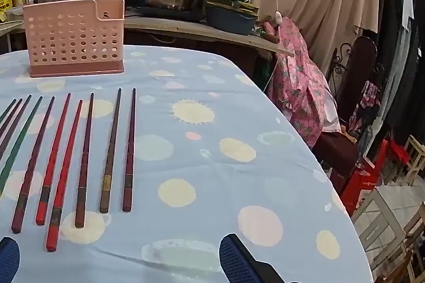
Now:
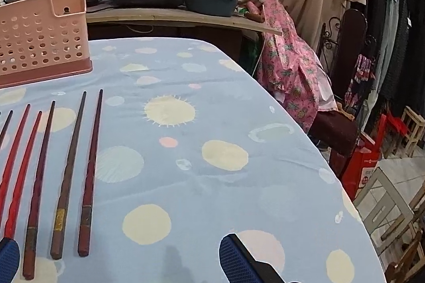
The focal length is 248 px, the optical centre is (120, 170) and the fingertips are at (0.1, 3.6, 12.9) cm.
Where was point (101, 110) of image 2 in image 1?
[136, 105]
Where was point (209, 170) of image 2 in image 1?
[225, 160]
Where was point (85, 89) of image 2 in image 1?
[120, 86]
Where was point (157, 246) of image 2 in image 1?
[185, 208]
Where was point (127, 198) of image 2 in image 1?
[161, 172]
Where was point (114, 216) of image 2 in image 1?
[151, 185]
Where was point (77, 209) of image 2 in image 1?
[120, 177]
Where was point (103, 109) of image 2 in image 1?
[137, 105]
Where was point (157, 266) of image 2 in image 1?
[185, 223]
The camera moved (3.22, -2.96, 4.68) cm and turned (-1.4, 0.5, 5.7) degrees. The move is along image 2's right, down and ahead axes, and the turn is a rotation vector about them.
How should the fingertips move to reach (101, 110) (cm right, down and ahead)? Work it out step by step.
In image 1: (136, 105)
Lens distortion: small
With the camera's turn undone = (136, 105) rotated by (1.4, -0.5, -5.7) degrees = (127, 97)
Shift in x = 127 - 101 = 26 px
Pixels from centre = 127 - 120 = 7 px
Depth = (focal length * move right - pixels from centre * move ahead) / shift = (248 * 3.22 - 7 * 4.68) / 26 = (798.56 - 32.76) / 26 = 765.8 / 26 = 29.5 cm
Right of the camera ~ -2.3 cm
Down from the camera ~ -7.4 cm
Offset = (right, down, depth) - fingertips = (-2.3, -7.4, 29.5) - (0.1, 3.6, 12.9) = (-2.4, -11.0, 16.6) cm
Would closing now pinch that exact spot? no
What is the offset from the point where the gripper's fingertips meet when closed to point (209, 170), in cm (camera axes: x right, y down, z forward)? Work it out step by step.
In image 1: (225, 160)
Lens distortion: too large to triangulate
Depth by eye ~ 21.2 cm
Right of the camera ~ 8.0 cm
Down from the camera ~ 0.0 cm
Offset = (right, down, depth) - fingertips = (8.0, 0.0, 21.2) - (0.1, 3.6, 12.9) = (7.9, -3.6, 8.3) cm
Would closing now pinch that exact spot? no
